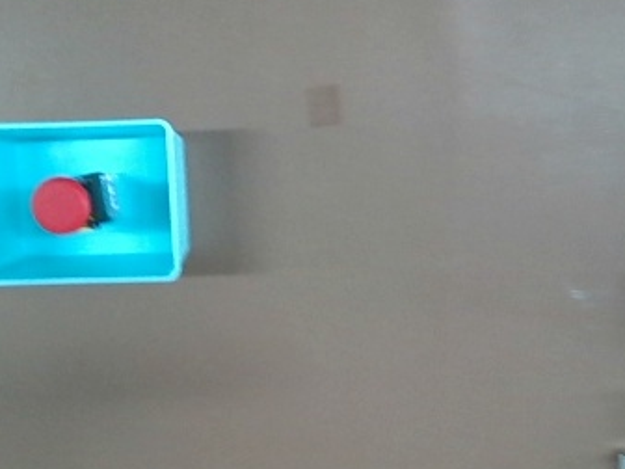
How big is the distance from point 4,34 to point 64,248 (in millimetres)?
165

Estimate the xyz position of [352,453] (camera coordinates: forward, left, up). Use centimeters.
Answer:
(57.5, -3.2, -17.6)

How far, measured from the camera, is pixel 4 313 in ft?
1.865

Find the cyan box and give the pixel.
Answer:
[170,203]

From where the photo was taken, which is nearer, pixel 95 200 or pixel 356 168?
pixel 95 200

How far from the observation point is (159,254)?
55.7 cm

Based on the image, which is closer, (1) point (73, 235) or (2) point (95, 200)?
(2) point (95, 200)

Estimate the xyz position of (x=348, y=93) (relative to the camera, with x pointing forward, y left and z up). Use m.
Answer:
(0.544, -0.028, 0.105)

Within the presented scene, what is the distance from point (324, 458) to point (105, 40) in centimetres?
36.6

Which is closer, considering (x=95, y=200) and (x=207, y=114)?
(x=95, y=200)

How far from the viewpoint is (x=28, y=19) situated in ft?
1.780

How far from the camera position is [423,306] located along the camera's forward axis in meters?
0.560

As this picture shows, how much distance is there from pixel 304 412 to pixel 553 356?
0.664 feet

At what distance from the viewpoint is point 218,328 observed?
0.566m

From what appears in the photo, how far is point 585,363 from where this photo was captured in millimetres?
563

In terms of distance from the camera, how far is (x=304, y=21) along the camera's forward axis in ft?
1.767

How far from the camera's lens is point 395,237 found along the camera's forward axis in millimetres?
555

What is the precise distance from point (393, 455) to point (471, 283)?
15.2 centimetres
